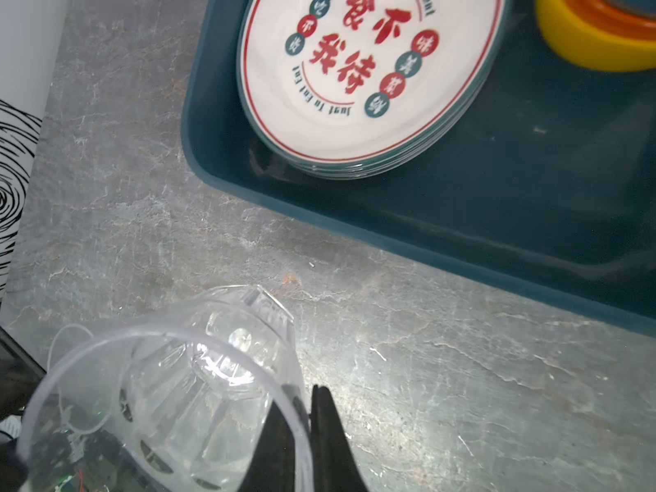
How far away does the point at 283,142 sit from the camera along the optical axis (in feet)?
0.726

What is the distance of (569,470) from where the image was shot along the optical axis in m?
0.204

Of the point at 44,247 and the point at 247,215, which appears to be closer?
the point at 247,215

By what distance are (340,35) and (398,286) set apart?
0.649ft

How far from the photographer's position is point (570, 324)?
20.6cm

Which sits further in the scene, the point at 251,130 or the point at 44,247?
the point at 44,247

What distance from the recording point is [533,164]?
0.209m

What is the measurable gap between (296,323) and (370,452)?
0.117 m

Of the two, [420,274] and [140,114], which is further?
[140,114]

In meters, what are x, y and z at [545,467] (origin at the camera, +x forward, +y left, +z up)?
(0.208, -0.148, -0.143)

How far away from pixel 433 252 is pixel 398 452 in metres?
0.170

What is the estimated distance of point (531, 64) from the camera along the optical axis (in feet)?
0.691

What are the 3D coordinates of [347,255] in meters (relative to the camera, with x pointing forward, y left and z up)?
(0.249, -0.015, -0.008)

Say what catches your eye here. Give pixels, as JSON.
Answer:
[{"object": "clear tumbler", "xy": [187, 383]}]

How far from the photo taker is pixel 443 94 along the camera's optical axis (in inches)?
7.44

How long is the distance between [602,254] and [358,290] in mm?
160

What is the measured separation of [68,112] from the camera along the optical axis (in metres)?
0.367

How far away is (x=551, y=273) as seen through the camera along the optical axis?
20.3cm
